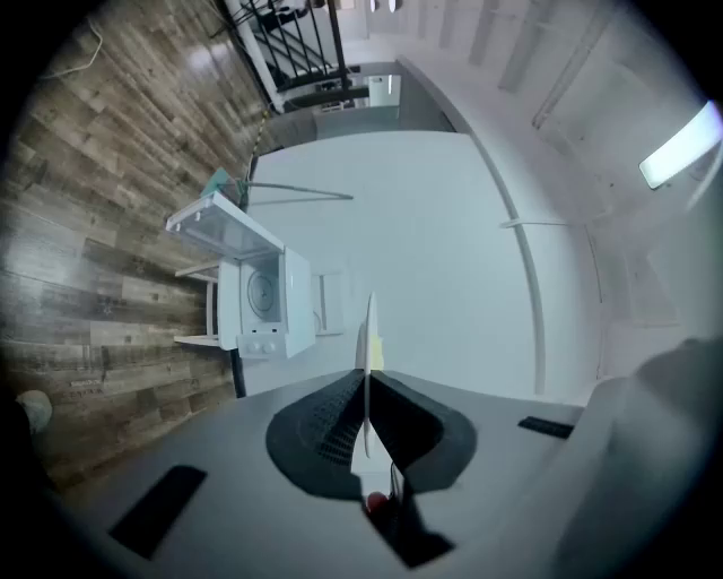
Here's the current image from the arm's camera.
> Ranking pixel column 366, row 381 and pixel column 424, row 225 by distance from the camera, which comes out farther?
pixel column 424, row 225
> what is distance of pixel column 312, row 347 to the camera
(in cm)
91.8 cm
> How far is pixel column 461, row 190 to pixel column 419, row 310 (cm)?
90.5 cm
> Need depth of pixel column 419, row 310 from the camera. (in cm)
91.4 cm
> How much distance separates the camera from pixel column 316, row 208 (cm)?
106.2 cm
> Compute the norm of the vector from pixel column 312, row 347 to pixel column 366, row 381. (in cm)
91.5 cm
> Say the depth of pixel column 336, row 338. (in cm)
91.8 cm
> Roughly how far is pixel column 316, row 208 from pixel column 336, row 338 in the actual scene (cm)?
84.4 cm
